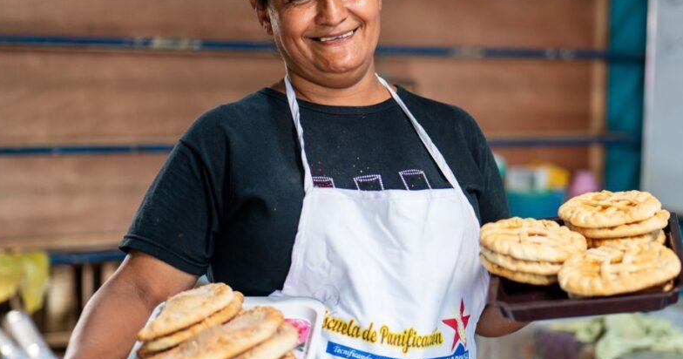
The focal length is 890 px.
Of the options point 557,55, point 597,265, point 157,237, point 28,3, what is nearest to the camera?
point 597,265

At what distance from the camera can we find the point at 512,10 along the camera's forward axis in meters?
4.78

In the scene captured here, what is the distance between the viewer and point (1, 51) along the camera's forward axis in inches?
151

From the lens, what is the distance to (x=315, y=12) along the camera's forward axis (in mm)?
1428

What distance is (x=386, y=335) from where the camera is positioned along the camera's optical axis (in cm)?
139

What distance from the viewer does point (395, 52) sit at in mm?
4226

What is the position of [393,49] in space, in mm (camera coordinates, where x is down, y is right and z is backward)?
(-619, 247, -4230)

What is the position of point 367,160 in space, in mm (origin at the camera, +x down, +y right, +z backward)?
(-31, 43, -1493)

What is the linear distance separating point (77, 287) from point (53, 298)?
0.36 ft

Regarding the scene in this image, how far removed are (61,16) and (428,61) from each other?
1.82 m

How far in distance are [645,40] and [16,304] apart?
3.45 meters

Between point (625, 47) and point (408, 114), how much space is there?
148 inches

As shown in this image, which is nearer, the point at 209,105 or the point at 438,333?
the point at 438,333

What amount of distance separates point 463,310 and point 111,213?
2912mm

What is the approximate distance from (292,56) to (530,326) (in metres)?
1.82

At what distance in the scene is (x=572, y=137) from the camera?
479 cm

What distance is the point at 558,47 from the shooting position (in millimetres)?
4945

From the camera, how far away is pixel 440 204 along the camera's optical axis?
4.88 ft

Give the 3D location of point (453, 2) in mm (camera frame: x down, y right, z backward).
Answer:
(-925, 584, -4622)

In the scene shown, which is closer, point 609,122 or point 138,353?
point 138,353

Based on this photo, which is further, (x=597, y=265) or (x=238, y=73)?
(x=238, y=73)

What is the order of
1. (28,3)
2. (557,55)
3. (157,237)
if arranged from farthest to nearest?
(557,55) > (28,3) > (157,237)

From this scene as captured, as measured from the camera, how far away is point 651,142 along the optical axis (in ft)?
15.4
